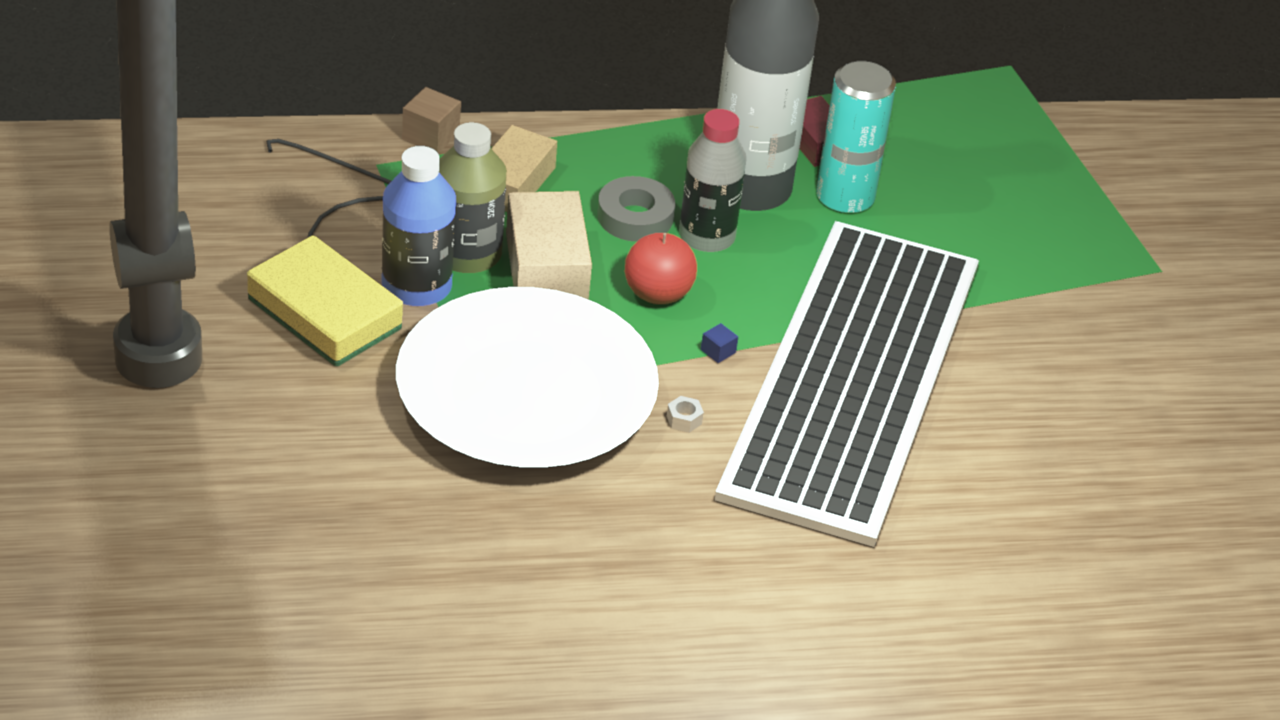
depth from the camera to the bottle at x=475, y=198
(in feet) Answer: 7.2
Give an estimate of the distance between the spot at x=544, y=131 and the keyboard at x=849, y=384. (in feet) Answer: 1.4
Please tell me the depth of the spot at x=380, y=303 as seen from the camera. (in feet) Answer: 7.1
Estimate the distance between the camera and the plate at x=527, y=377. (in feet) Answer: 7.0
